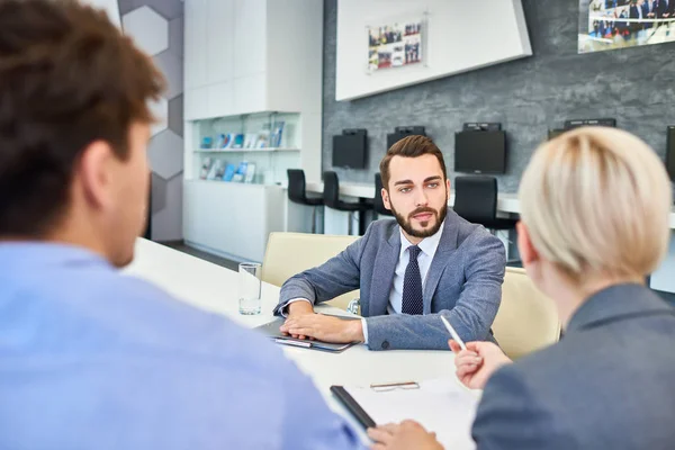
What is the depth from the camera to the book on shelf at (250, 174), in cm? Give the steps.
Edges: (252, 162), (248, 183)
Physical span across the view ≈ 25.6 cm
Apparent span = sqrt((252 - 248)^2 + (183 - 162)^2) = 21 px
Focal length ≈ 640 px
Depth = focal length * physical span / apparent span = 640 * 25.6 / 21 = 780.2 cm
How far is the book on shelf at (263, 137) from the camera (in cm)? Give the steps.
Edges: (266, 123), (261, 148)
Physical span across the view ≈ 31.1 cm
Apparent span = sqrt((266 - 261)^2 + (148 - 123)^2) = 25 px
Depth = focal length * physical span / apparent span = 640 * 31.1 / 25 = 796.2 cm
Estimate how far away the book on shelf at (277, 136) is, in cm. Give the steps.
Edges: (279, 121), (274, 147)
Physical span across the view ≈ 31.9 cm
Apparent span = sqrt((279 - 274)^2 + (147 - 121)^2) = 26 px
Depth = focal length * physical span / apparent span = 640 * 31.9 / 26 = 785.2 cm
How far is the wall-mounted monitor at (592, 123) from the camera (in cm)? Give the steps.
Edges: (563, 125), (616, 122)
Physical span across the view ≈ 39.5 cm
Apparent span = sqrt((616 - 563)^2 + (125 - 122)^2) = 53 px
Depth = focal length * physical span / apparent span = 640 * 39.5 / 53 = 477.0 cm
